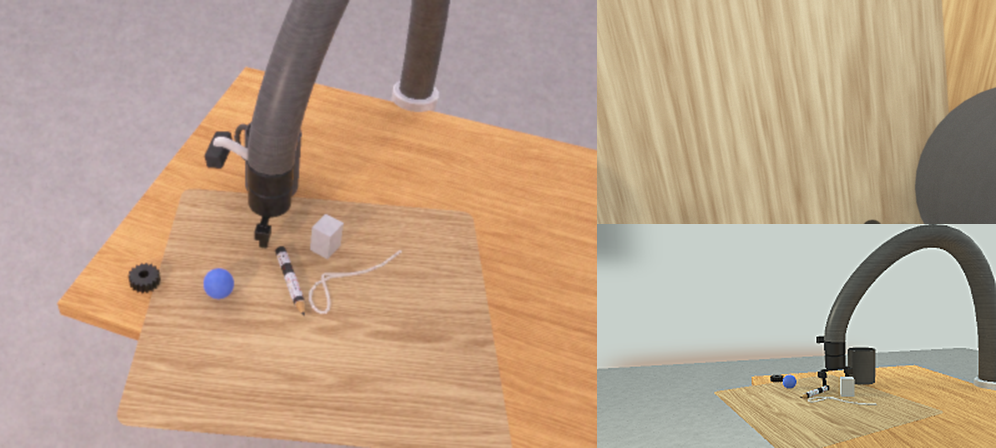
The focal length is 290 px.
depth at the spot at x=661, y=104 = 126 mm
the spot at x=760, y=140 depth (from camera) = 130 mm
the spot at x=868, y=40 observed depth = 125 mm
estimated depth of the spot at x=701, y=223 = 135 mm
the spot at x=811, y=45 distance to camera = 124 mm
point-to-point distance the spot at x=811, y=45–the spot at x=740, y=28 = 30 mm
distance from the spot at x=661, y=104 to the spot at x=760, y=140 = 45 mm
depth reading for the spot at x=905, y=160 = 134 mm
